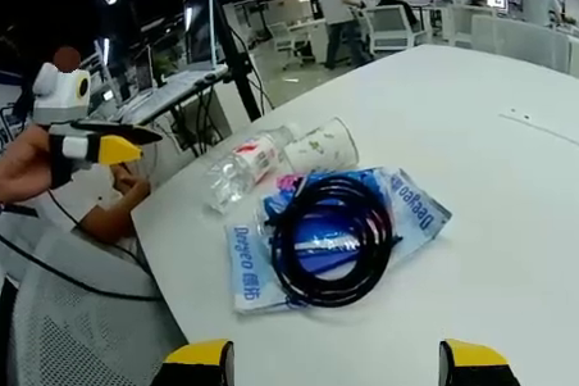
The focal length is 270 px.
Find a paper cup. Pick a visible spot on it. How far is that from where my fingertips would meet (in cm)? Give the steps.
Where the fingertips would meet: pixel (350, 333), depth ≈ 12.8 cm
Paper cup: pixel (326, 148), depth ≈ 31.6 cm
Ahead = object depth - fingertip depth = 31.6 - 12.8 = 18.8 cm
Right of the fingertips ≈ -1.4 cm
Down from the fingertips ≈ -14.4 cm
Distance = √(ahead² + right² + down²) = √(18.8² + (-1.4)² + (-14.4)²) = 23.7 cm
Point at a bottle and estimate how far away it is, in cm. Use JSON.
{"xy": [235, 176], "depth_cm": 34.5}
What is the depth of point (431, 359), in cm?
17.3
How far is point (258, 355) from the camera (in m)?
0.203
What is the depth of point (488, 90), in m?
0.487
